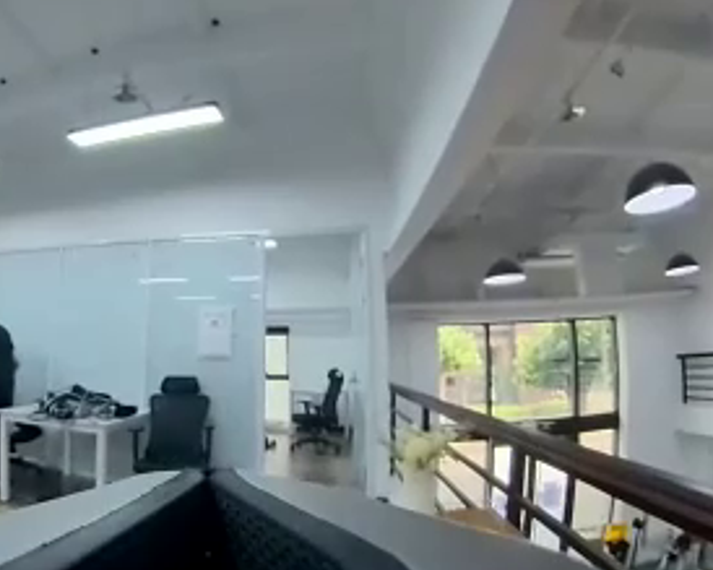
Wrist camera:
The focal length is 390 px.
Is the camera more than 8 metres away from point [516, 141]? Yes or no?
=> no
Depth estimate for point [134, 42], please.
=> 2.45 metres
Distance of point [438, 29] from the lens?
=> 1.65 metres
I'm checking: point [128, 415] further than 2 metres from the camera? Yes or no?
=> yes
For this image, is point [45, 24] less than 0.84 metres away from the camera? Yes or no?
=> no
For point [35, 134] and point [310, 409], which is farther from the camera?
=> point [310, 409]
